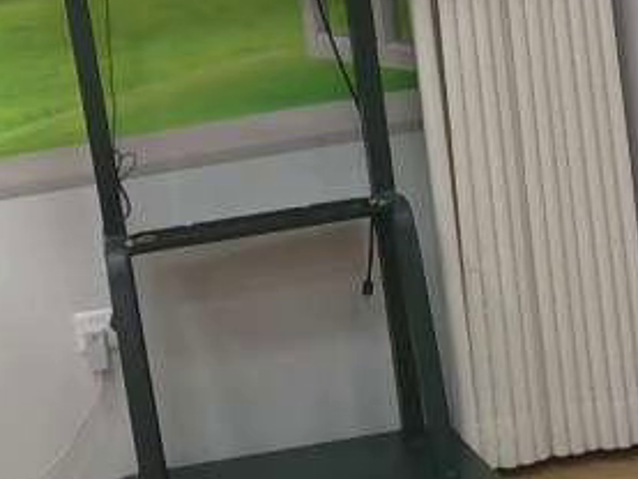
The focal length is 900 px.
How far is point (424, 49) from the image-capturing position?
1731mm

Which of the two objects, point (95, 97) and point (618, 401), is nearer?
point (95, 97)

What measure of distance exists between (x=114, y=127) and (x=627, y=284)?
104.0 centimetres

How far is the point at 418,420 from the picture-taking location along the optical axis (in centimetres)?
182.4

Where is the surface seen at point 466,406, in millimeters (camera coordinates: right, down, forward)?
(282, 328, 1800)

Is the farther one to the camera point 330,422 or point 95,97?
point 330,422

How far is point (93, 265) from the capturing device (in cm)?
181.5

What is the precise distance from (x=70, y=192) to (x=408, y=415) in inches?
32.22

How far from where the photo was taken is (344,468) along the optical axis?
1.744 meters

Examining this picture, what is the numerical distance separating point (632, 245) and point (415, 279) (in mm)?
447

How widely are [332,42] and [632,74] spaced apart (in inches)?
22.00

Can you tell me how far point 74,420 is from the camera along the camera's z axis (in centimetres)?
185.2

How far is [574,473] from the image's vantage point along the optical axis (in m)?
1.819

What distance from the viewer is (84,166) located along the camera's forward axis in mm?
1798

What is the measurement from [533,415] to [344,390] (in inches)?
14.88

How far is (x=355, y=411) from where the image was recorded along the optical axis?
192.9cm

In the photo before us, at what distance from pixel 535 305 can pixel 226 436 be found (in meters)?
0.679

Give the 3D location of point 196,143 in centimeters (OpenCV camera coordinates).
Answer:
(-24.9, -19.1, 182.3)

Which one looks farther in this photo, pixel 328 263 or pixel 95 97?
pixel 328 263

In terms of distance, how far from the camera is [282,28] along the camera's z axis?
1.821 m

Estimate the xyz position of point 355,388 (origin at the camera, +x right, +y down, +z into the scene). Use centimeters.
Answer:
(7.3, 31.6, 192.3)
